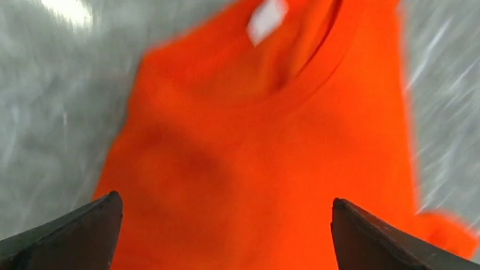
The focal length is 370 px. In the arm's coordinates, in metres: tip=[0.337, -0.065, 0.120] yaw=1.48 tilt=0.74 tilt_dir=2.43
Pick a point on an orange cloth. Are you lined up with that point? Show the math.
Orange cloth: at (237, 148)
Spot straight below the gripper: (154, 144)
Gap right in the picture ≈ 0.060 m
Gap up in the picture ≈ -0.010 m
Picture right, in the arm's axes = (cos(yaw), sin(yaw)) = (cos(1.48), sin(1.48)) = (0.091, 0.996)
Picture up, in the arm's axes = (-sin(yaw), cos(yaw)) = (-0.996, 0.091)
Move = gap right · picture right + gap up · picture up = 0.060 · (0.091, 0.996) + (-0.010) · (-0.996, 0.091) = (0.015, 0.059) m
Goal = tip + move = (0.337, -0.065) + (0.015, 0.059) = (0.352, -0.006) m
Length of the move = √(0.015² + 0.059²) = 0.061 m
Lined up (within 0.02 m)? 0.061 ≥ 0.02, so no
